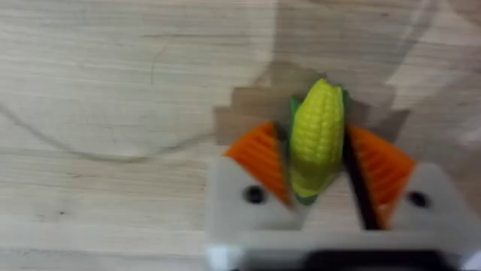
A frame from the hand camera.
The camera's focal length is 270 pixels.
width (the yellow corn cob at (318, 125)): 0.03 m
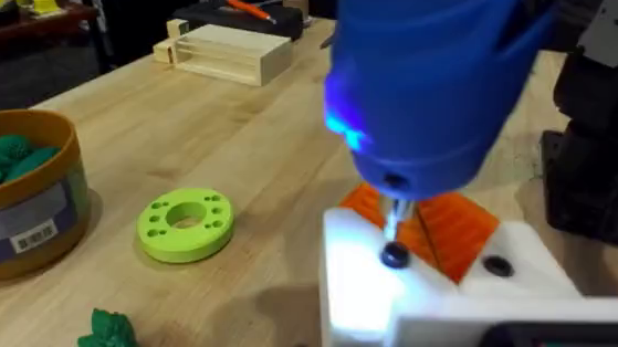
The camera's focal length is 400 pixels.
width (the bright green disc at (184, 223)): 0.09 m
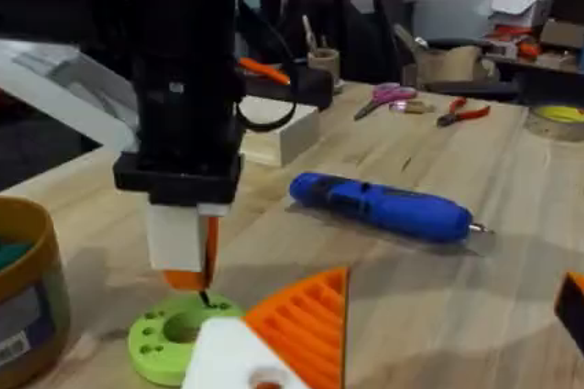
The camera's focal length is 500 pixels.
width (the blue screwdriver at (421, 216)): 0.04 m
